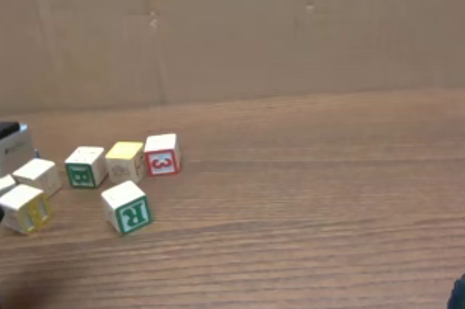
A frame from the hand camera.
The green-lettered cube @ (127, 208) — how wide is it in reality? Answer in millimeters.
33 mm
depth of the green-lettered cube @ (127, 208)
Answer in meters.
0.406 m
